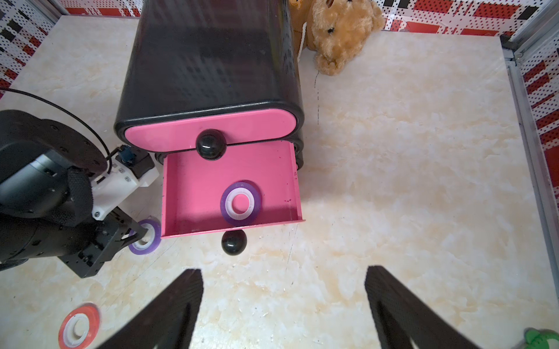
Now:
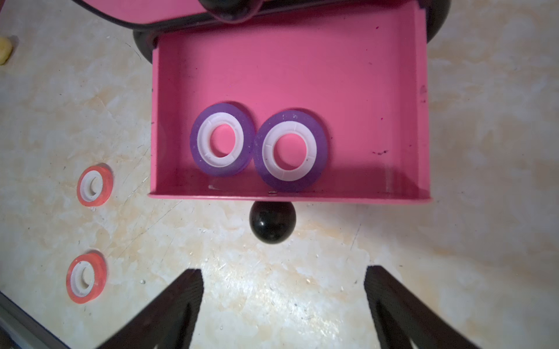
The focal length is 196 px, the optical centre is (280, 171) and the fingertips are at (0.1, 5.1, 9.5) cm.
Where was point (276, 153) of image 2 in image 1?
[233, 205]
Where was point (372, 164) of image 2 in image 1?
[284, 206]
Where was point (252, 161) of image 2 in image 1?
[220, 211]
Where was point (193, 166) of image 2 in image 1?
[184, 218]
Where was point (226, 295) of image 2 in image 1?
[205, 313]
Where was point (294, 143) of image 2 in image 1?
[242, 199]
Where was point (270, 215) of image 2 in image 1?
[232, 242]
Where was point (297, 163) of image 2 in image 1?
[244, 209]
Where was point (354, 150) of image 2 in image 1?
[274, 200]
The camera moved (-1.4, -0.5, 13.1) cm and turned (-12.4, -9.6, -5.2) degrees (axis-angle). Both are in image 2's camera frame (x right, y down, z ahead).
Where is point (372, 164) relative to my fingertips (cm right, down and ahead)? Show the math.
In image 1: (284, 206)
Lens distortion: small
With the camera's turn undone = (284, 206) rotated by (12.4, 9.6, 5.2) degrees = (316, 165)
Parallax in x = 316 - 372 = -56 px
Pixels from centre = 316 - 280 = 36 px
Depth = (focal length × move right - pixels from centre × move ahead) / parallax = (196 × (-1.4) - 36 × 13.1) / (-56) = (-274.4 - 471.6) / (-56) = -746 / (-56) = 13.3 cm
Right of the camera = (x - centre x) × depth / focal length = (372 - 280) × 13.3 / 196 = 6.2 cm
Down from the camera = (y - centre y) × depth / focal length = (164 - 171) × 13.3 / 196 = -0.5 cm
Offset = (right, down, depth) - fingertips = (6.2, -0.5, 13.3) - (0.1, 5.1, 9.5) = (6.1, -5.6, 3.8) cm
Between the fingers? no
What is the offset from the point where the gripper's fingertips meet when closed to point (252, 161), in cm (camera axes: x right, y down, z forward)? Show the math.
In image 1: (220, 211)
Lens distortion: small
With the camera's turn undone = (220, 211) rotated by (12.4, 9.6, 5.2) degrees = (254, 164)
Parallax in y = 164 - 161 = 3 px, too small to triangulate
Depth ≈ 15.2 cm
Right of the camera = (x - centre x) × depth / focal length = (252 - 280) × 15.2 / 196 = -2.2 cm
Down from the camera = (y - centre y) × depth / focal length = (161 - 171) × 15.2 / 196 = -0.8 cm
Offset = (right, down, depth) - fingertips = (-2.2, -0.8, 15.2) - (0.1, 5.1, 9.5) = (-2.3, -5.9, 5.7) cm
Between the fingers? no
